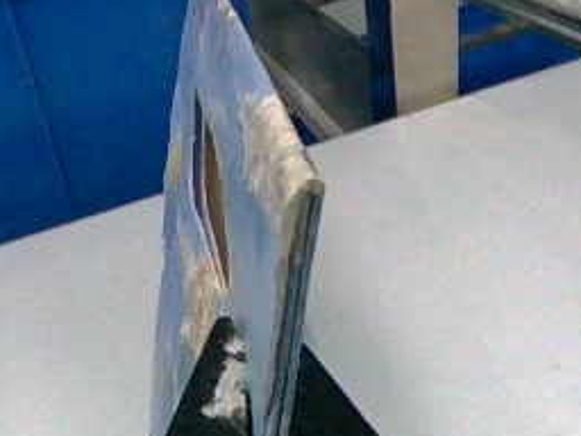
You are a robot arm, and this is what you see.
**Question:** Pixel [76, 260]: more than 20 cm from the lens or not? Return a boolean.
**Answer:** true

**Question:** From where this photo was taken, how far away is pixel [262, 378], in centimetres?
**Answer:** About 8.3 cm.

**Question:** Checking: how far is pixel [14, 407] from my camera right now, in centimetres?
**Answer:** Around 40.9 cm.

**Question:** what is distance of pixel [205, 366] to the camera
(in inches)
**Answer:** 3.3 in or so.

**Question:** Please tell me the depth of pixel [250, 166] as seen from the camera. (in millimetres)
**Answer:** Roughly 89 mm from the viewpoint.

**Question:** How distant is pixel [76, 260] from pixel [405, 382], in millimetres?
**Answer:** Straight line: 180 mm.

